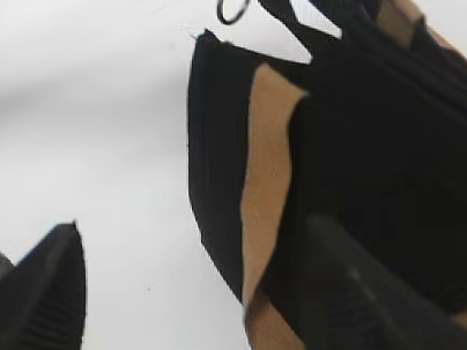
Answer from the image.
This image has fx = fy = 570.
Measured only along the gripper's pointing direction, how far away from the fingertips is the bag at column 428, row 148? 8.5 centimeters.
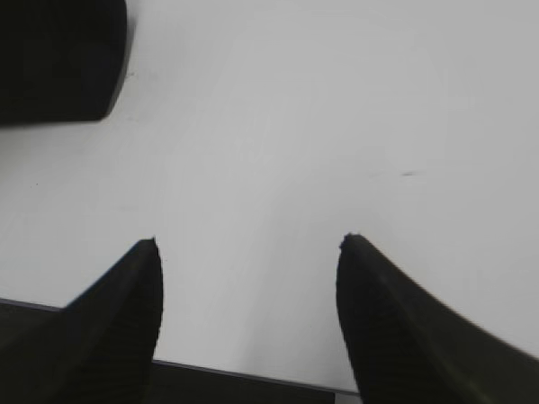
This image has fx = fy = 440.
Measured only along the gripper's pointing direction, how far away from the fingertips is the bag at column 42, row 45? 28.1 centimeters.
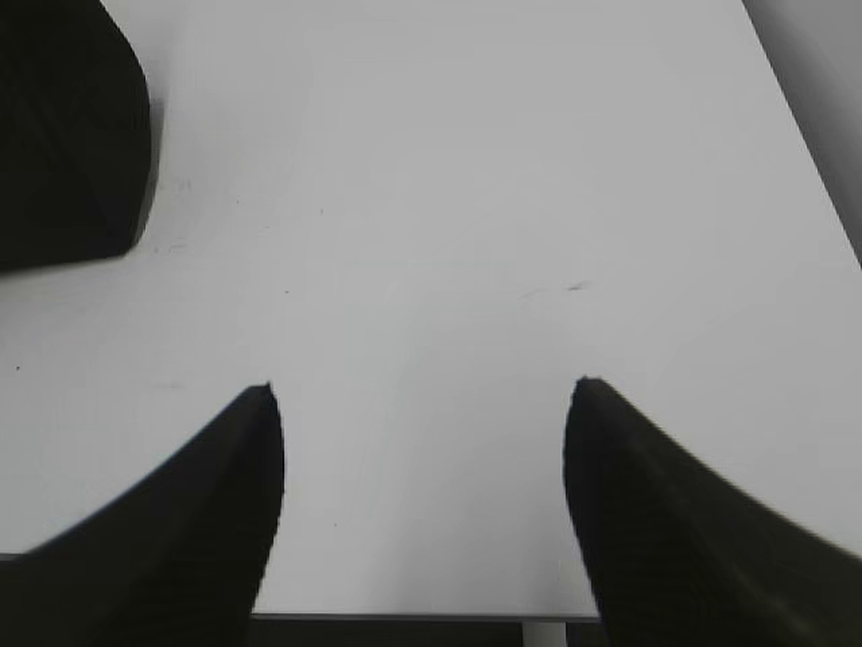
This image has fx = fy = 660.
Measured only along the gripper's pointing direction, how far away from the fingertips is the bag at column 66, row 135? 26.5 centimeters.
